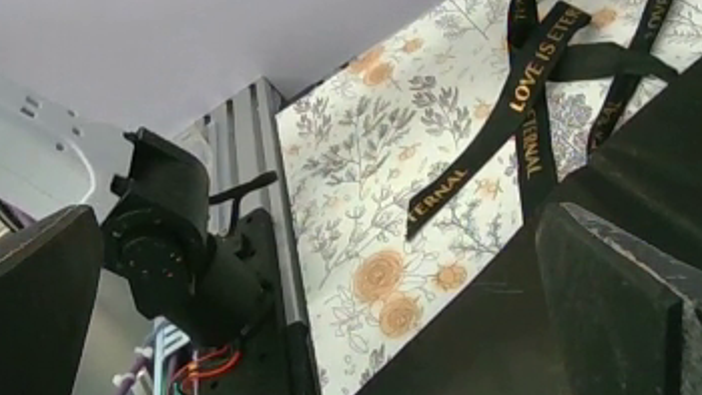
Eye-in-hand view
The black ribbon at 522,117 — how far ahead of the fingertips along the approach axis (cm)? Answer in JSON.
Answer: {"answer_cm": 26.1}
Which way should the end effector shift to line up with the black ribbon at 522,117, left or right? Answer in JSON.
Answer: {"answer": "right"}
